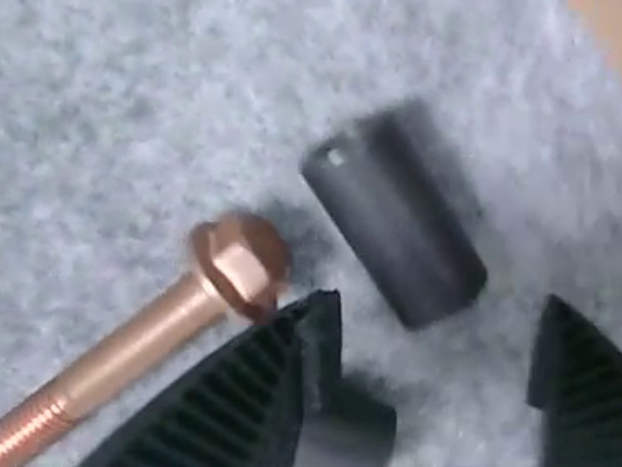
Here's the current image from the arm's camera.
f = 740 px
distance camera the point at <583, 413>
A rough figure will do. 97 millimeters or so.
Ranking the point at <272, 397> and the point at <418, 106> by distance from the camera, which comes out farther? The point at <418, 106> is the farther one.
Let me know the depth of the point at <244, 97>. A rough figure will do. Looks like 130 millimeters.
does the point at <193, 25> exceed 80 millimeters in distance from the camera Yes
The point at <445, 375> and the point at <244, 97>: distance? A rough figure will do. Looks like 67 millimeters.
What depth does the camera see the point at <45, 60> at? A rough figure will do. Roughly 129 millimeters.
